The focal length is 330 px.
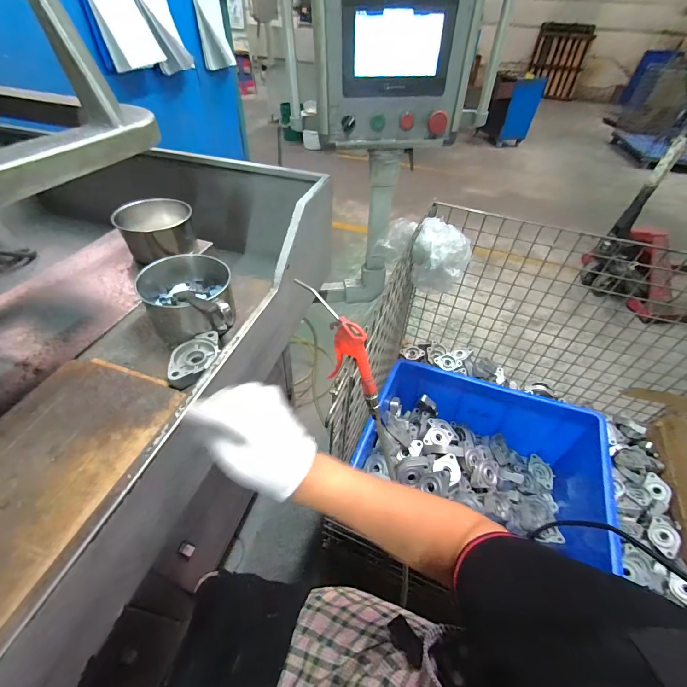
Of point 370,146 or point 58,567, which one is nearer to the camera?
point 58,567

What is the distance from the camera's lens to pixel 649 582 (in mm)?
904

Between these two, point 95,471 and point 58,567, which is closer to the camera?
point 58,567

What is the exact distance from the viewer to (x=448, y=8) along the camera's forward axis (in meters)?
0.56

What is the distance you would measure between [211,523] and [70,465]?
0.50 meters

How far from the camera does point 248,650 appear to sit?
18.62 inches

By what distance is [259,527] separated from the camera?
1100 millimetres

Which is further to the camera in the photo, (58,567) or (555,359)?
(555,359)

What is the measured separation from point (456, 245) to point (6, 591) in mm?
853

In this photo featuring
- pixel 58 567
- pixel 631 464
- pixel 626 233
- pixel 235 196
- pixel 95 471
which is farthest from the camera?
pixel 626 233

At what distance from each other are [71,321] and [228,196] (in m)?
0.48

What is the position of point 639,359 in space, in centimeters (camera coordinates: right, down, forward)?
(99.2, 5.5, 110.0)

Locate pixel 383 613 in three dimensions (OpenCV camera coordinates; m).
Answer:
(0.058, 0.396, 0.482)

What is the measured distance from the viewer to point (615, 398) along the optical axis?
125.6cm

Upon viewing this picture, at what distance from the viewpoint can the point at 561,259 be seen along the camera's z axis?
936 millimetres

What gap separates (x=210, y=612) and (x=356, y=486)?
1.273 feet

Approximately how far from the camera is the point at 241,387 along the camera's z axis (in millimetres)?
372

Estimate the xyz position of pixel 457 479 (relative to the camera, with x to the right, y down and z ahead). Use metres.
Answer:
(0.271, 0.323, 0.783)

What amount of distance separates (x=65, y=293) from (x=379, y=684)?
76.8 cm

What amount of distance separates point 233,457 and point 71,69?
18.61 inches

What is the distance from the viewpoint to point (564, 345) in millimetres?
1159

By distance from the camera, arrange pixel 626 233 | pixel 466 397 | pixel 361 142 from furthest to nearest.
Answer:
pixel 626 233, pixel 466 397, pixel 361 142

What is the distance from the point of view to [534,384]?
1276 mm
